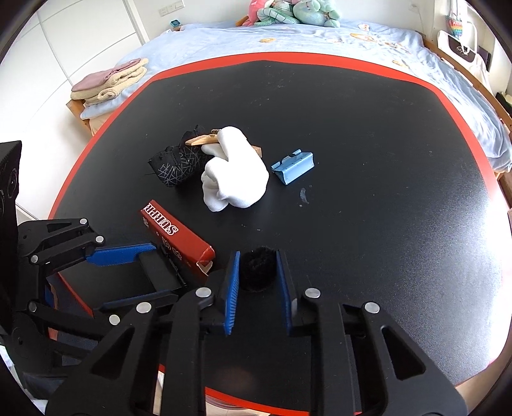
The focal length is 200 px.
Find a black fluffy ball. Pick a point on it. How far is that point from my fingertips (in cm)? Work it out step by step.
Where the fingertips would meet: at (257, 261), depth: about 12.9 cm
Black fluffy ball: at (258, 269), depth: about 11.3 cm
Ahead = object depth - fingertip depth = 11.3 - 12.9 = -1.6 cm
Right of the fingertips: about 0.0 cm
Down from the fingertips: about 0.0 cm
Total distance = sqrt(ahead^2 + right^2 + down^2) = sqrt((-1.6)^2 + 0.0^2 + 0.0^2) = 1.6 cm
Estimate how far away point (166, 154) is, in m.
0.15
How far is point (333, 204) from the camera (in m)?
0.14
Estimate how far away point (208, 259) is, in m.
0.13
